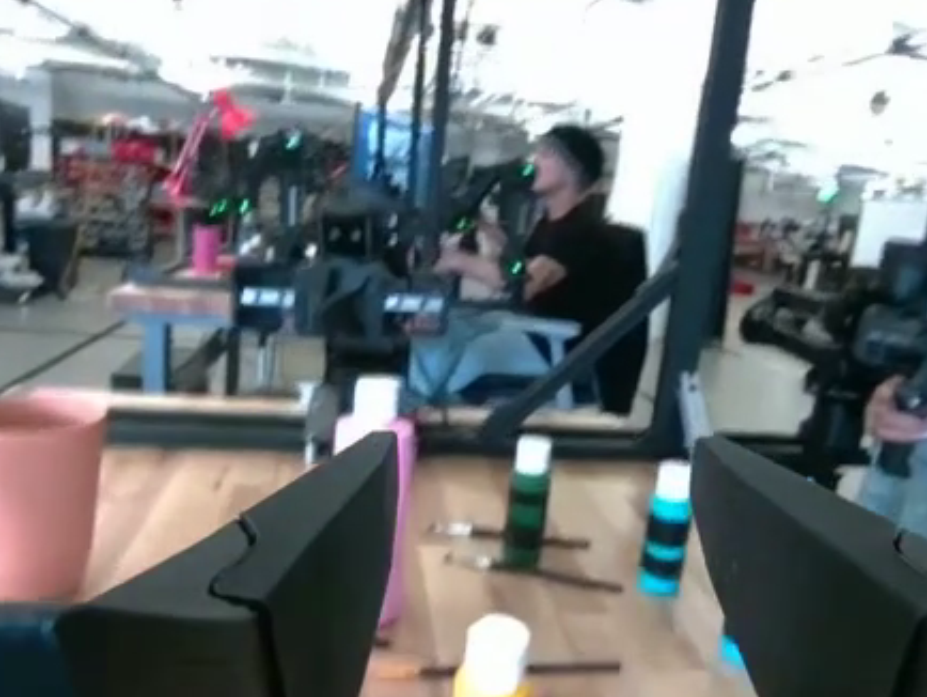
Prompt: If the left side of the image is trimmed away right up to the gripper, is the orange cup removed?
Response: yes

Prompt: Suppose a tracker confused the two and placed the orange cup at the tall pink bottle at pixel <370, 415>'s location. In the image, is its error toward the right or left?
Response: right

